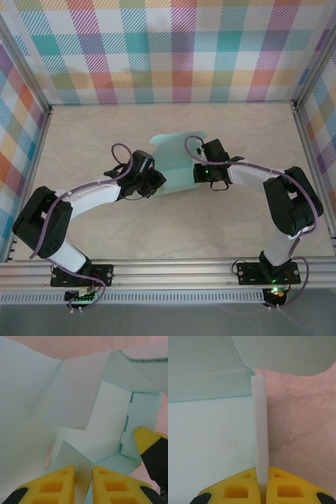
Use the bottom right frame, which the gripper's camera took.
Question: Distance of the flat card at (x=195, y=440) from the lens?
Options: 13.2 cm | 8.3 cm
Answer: 13.2 cm

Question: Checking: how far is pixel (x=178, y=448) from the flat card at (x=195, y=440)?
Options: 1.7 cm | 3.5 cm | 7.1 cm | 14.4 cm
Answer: 1.7 cm

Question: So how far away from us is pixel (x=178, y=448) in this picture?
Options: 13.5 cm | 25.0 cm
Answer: 13.5 cm

